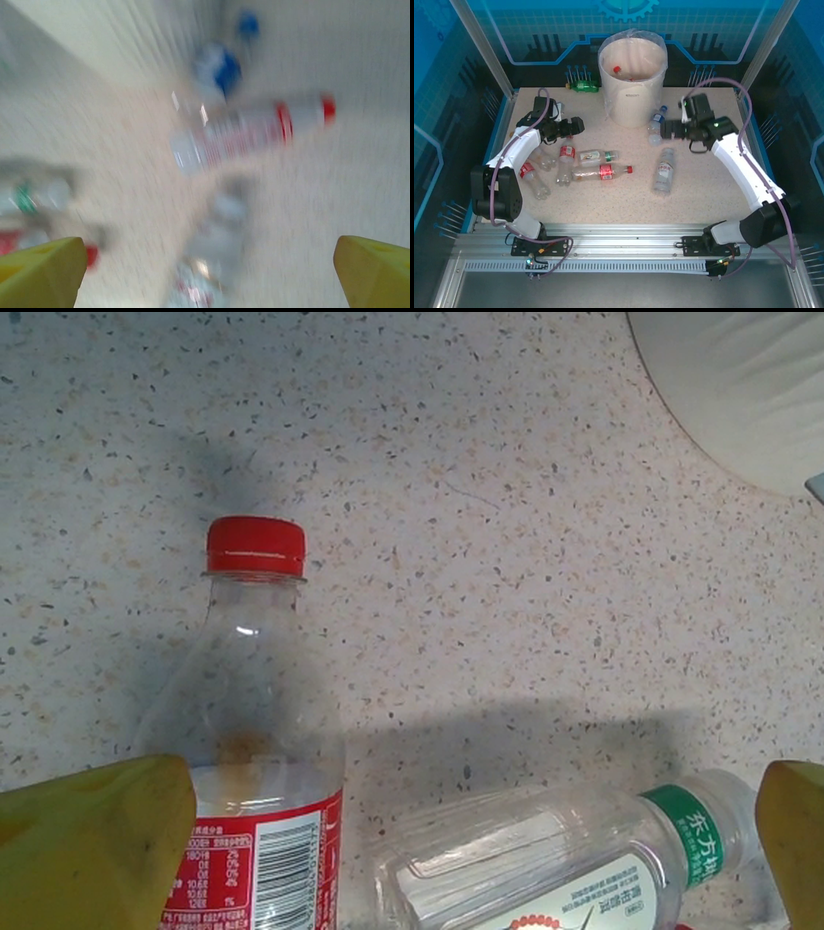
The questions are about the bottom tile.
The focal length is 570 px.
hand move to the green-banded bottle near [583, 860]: Right 4 cm, down 10 cm, forward 6 cm.
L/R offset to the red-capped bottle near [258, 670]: Left 7 cm.
